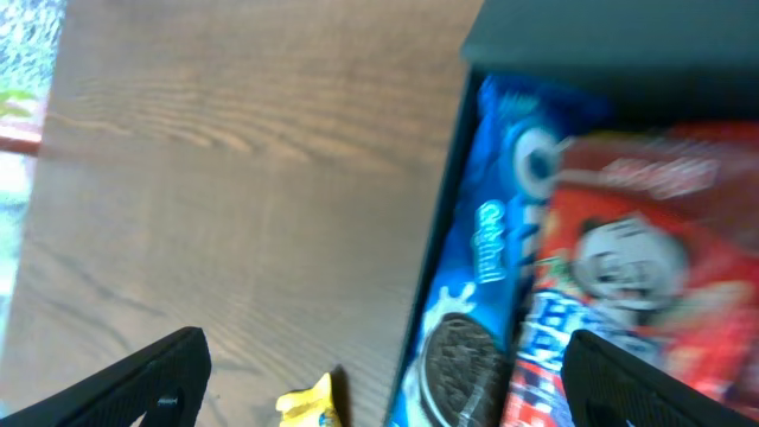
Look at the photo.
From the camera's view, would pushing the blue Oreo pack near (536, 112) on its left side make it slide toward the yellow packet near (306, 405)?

No

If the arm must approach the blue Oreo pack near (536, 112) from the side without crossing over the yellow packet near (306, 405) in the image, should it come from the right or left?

Right

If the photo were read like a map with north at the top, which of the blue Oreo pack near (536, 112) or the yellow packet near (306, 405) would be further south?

The yellow packet

